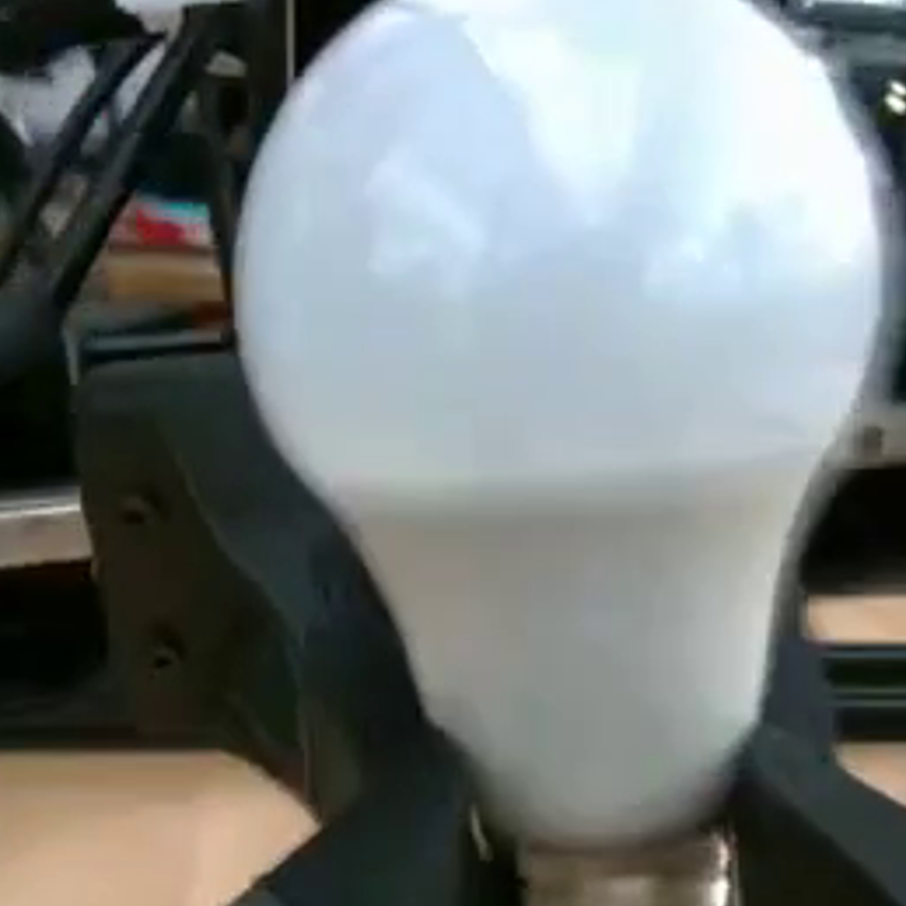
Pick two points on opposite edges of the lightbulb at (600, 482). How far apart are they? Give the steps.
Actual size: about 4.2 cm
Edge pixels: (256, 394), (795, 532)
Apparent size = sqrt((795 - 256)^2 + (532 - 394)^2) = 556 px
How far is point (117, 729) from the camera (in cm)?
47.1
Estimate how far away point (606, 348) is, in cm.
7.6
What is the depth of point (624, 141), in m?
0.075
